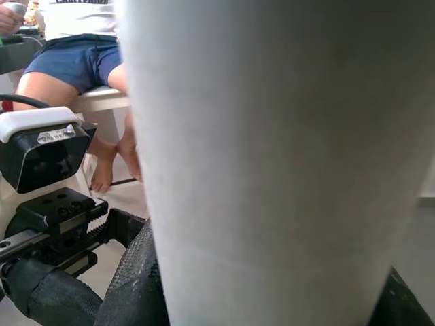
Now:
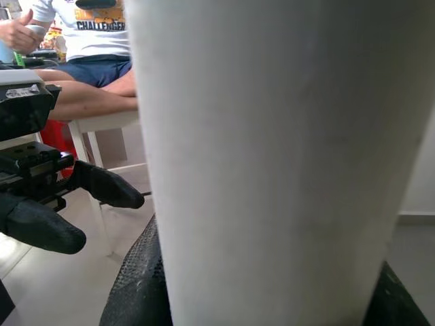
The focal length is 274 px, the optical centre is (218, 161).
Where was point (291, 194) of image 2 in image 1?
out of view
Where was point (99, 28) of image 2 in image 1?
[80, 2]
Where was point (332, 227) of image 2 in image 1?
out of view
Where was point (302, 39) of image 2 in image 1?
out of view
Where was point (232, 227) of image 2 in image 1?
out of view
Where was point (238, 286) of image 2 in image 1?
out of view
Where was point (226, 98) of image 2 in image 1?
out of view
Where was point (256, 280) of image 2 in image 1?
out of view
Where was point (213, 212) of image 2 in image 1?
out of view
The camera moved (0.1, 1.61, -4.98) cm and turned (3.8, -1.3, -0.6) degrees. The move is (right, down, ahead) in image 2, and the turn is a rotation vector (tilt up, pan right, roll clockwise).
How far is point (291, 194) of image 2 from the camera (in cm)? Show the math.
Match in image 1: out of view, so can't triangulate
Depth by eye ~ 5.7 cm
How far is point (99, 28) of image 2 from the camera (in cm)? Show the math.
Match in image 1: (80, 2)
Lens distortion: small
Corrected for the turn = (80, 2) rotated by (-3.8, 1.3, 0.6) degrees = (94, 26)
Disparity in x = 94 - 99 = -5 px, too small to triangulate
Depth by eye ~ 103.0 cm
